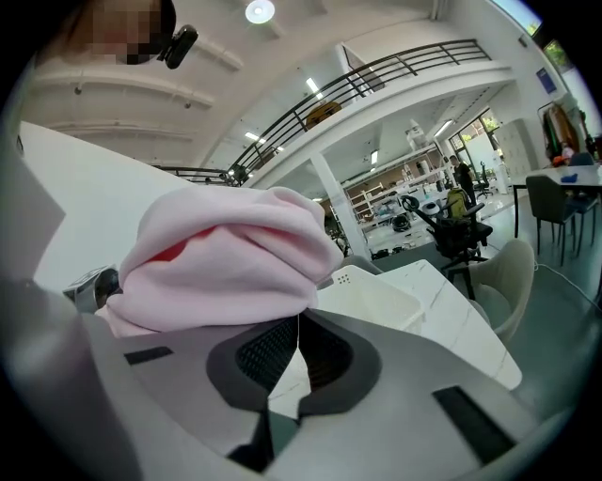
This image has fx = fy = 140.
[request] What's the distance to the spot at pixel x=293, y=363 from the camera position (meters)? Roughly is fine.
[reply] 0.41 m.
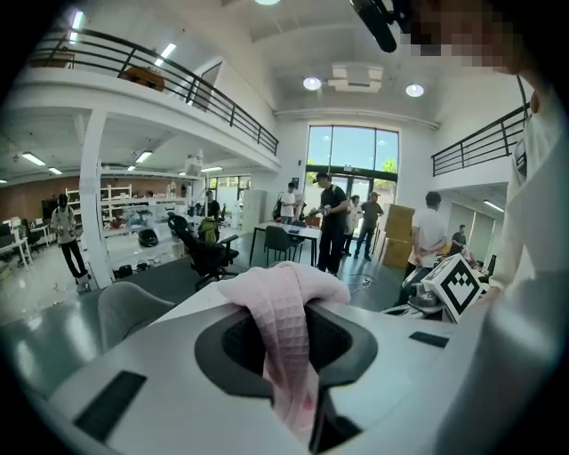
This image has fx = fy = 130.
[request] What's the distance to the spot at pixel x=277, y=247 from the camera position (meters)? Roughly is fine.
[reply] 2.13 m.
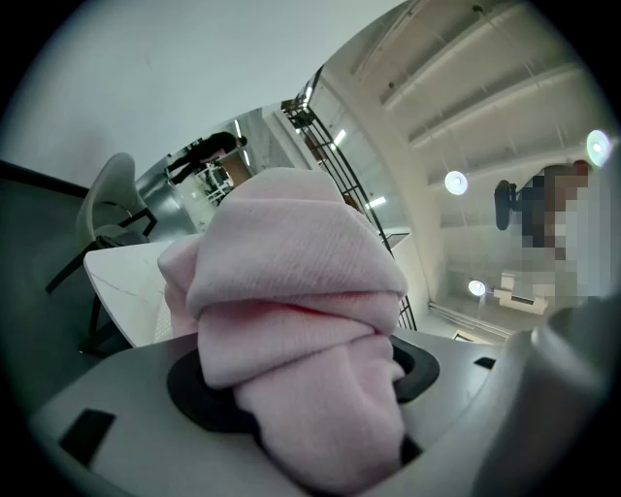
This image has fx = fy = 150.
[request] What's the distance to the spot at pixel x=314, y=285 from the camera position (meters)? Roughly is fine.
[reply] 0.07 m.
